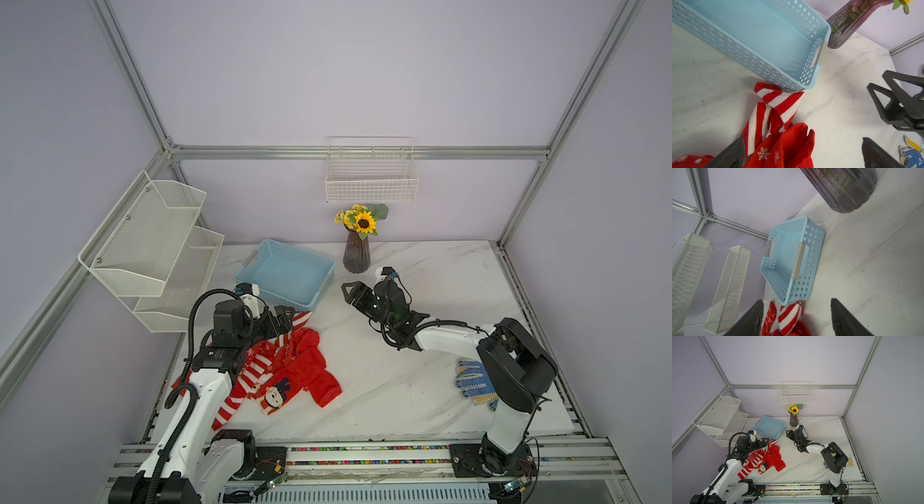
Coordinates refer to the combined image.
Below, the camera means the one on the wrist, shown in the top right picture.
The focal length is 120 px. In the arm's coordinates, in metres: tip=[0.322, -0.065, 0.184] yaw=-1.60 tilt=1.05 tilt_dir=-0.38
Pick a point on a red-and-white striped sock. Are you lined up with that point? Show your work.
Red-and-white striped sock: pixel (780, 102)
Spot straight below the gripper: (761, 143)
Offset right in the image ≈ 0.013 m
Offset up in the image ≈ 0.063 m
Image right, in the arm's axes = (cos(yaw), sin(yaw)) = (cos(-1.60), sin(-1.60)) = (-0.029, -1.000)
Image up, in the arm's axes = (-sin(yaw), cos(yaw)) = (1.000, -0.029)
Move = offset right × image right + offset up × image up = 0.013 × (-0.029, -1.000) + 0.063 × (1.000, -0.029) = (0.063, -0.015) m
New position = tip + move = (0.322, -0.065) + (0.063, -0.015) = (0.385, -0.080) m
Length of the move = √(0.063² + (-0.015)²) = 0.065 m
Lined up (within 0.02 m)? 0.065 ≥ 0.02, so no
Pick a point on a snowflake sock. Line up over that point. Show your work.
Snowflake sock: pixel (774, 154)
Spot straight below the gripper: (761, 143)
Offset right in the image ≈ 0.014 m
Offset up in the image ≈ -0.015 m
Image right, in the arm's axes = (cos(yaw), sin(yaw)) = (cos(-1.60), sin(-1.60)) = (-0.029, -1.000)
Image up, in the arm's axes = (-sin(yaw), cos(yaw)) = (1.000, -0.029)
Move = offset right × image right + offset up × image up = 0.014 × (-0.029, -1.000) + (-0.015) × (1.000, -0.029) = (-0.015, -0.014) m
New position = tip + move = (0.322, -0.065) + (-0.015, -0.014) = (0.307, -0.079) m
Length of the move = √((-0.015)² + (-0.014)²) = 0.021 m
Lined up to begin with (within 0.02 m)? 0.021 ≥ 0.02, so no
